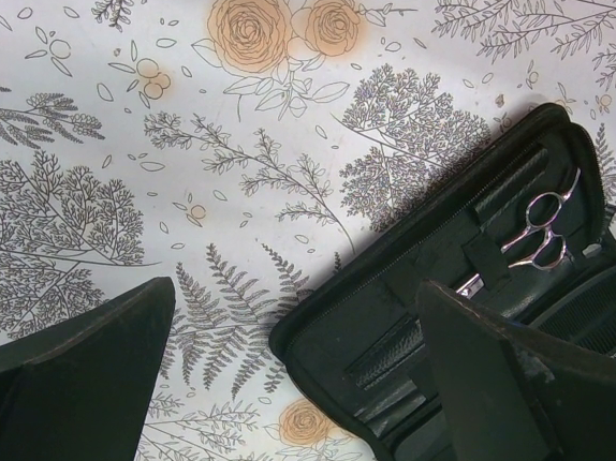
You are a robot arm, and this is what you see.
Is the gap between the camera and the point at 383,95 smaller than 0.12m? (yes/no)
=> no
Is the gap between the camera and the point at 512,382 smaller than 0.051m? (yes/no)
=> no
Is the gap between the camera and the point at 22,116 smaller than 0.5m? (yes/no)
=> yes
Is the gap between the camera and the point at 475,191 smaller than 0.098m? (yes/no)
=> no
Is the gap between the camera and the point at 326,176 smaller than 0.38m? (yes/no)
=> yes
